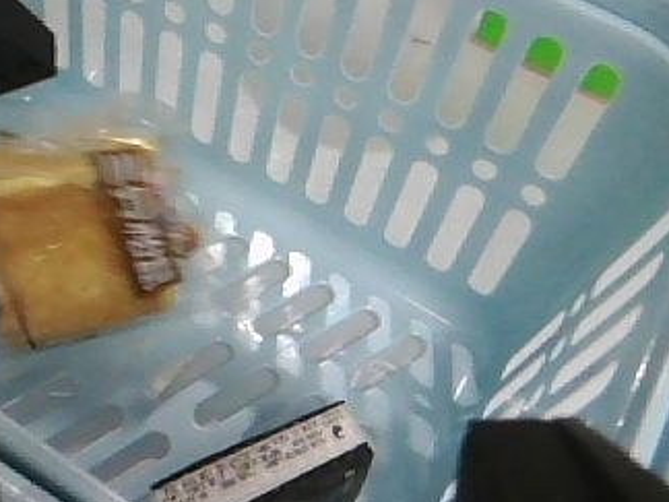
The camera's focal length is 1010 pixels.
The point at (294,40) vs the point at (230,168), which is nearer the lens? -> The point at (294,40), it seems.
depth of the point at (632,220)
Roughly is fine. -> Roughly 33 cm.
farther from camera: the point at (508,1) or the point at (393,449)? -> The point at (393,449) sits farther back.
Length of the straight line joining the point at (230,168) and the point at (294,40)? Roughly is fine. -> Approximately 9 cm.
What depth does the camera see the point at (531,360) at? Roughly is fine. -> The camera is 37 cm from the point at (531,360).
